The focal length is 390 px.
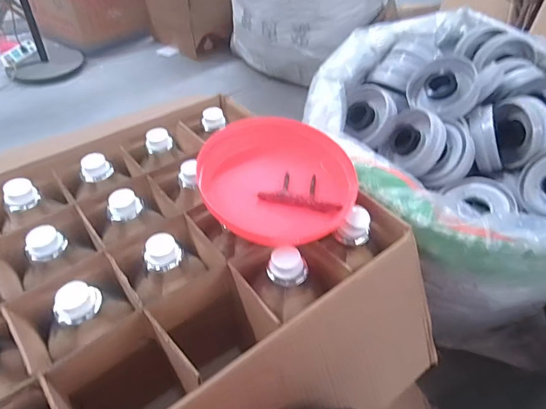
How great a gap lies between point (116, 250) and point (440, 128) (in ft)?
1.922

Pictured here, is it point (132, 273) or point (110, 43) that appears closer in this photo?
point (132, 273)

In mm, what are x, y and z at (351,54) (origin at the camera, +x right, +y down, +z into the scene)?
(174, -331, 860)

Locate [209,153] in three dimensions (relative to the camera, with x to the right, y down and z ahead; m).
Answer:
(-0.094, -0.074, 0.575)

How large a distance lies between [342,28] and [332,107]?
3.264ft

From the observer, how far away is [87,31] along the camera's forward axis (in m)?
2.117

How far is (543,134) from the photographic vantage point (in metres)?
0.718

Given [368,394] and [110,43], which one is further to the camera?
[110,43]

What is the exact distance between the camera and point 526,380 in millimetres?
924

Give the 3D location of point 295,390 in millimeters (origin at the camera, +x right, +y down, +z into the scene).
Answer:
(28, 226, 472)

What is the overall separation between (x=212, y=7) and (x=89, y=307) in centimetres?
189.5

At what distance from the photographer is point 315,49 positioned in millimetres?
1682

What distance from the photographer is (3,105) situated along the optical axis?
1.777 m

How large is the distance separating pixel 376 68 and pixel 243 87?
1.196 metres

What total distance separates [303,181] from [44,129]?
159.3 cm

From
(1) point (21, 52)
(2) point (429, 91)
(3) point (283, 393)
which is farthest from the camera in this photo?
(1) point (21, 52)

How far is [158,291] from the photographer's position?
0.558 m

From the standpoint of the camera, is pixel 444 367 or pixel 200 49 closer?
pixel 444 367

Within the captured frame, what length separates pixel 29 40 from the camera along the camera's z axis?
200.0 cm

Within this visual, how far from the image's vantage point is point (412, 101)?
0.816 metres

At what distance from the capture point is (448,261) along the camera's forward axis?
60.7 centimetres

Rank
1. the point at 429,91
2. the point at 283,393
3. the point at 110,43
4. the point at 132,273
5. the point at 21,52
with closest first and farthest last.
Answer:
the point at 283,393 → the point at 132,273 → the point at 429,91 → the point at 21,52 → the point at 110,43

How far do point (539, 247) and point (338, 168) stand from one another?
302mm
